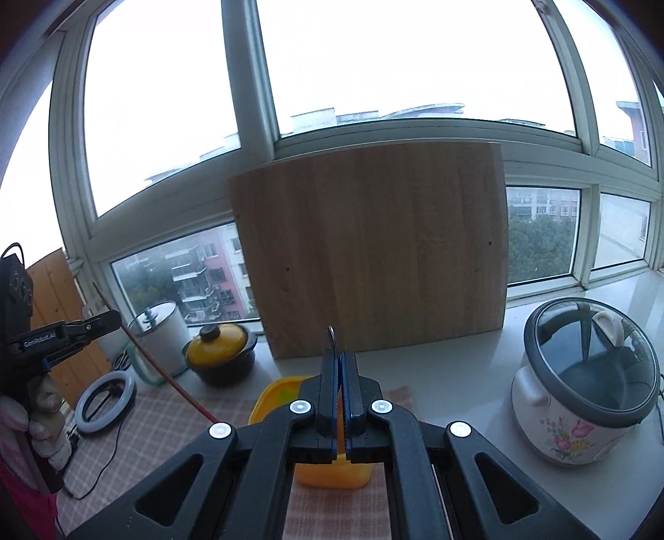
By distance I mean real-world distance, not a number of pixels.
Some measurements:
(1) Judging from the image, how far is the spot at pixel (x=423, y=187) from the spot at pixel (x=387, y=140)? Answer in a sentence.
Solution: The direct distance between the spot at pixel (x=423, y=187) and the spot at pixel (x=387, y=140) works out to 13.6cm.
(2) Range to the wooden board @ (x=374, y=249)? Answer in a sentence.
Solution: Relative to the camera, the wooden board @ (x=374, y=249) sits at a depth of 47.1cm.
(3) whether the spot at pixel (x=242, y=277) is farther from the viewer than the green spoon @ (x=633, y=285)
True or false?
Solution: The camera can't see the green spoon from here.
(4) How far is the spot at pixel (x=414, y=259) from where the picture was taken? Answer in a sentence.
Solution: The estimated depth of the spot at pixel (x=414, y=259) from the camera is 47.2cm.
